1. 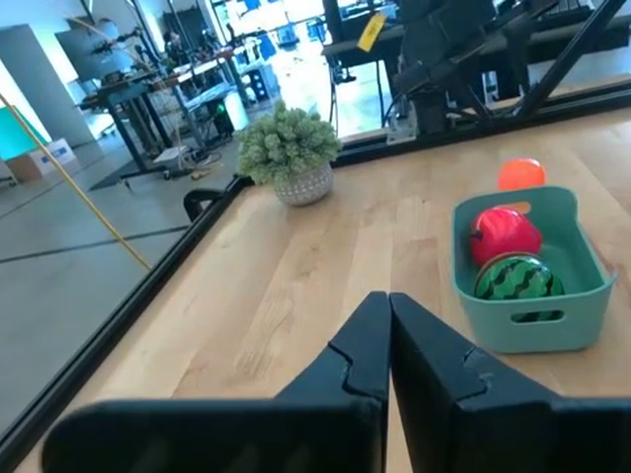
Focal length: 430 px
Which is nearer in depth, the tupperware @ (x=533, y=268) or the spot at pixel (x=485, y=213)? tupperware @ (x=533, y=268)
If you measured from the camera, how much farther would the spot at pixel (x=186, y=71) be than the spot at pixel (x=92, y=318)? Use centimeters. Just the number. 179.3
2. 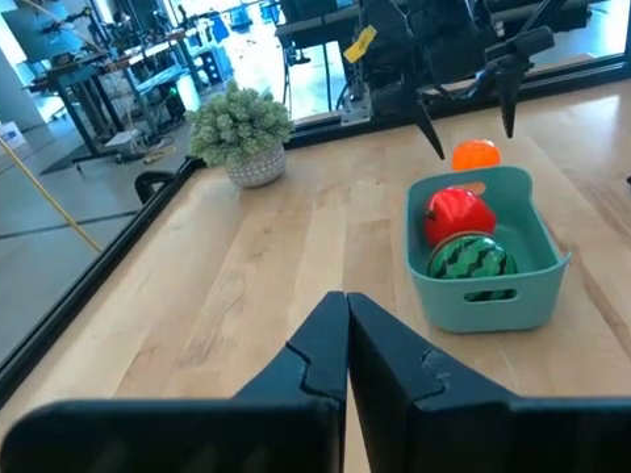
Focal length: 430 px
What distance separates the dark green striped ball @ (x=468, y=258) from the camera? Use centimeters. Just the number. 29.3
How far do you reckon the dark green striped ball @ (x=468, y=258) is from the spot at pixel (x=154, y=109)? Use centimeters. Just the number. 457.7
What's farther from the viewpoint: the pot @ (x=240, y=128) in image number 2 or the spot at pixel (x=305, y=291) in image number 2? pot @ (x=240, y=128) in image number 2
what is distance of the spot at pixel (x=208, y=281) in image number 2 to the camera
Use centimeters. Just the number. 45.6
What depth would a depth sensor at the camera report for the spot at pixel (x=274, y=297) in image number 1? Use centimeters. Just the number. 45.9
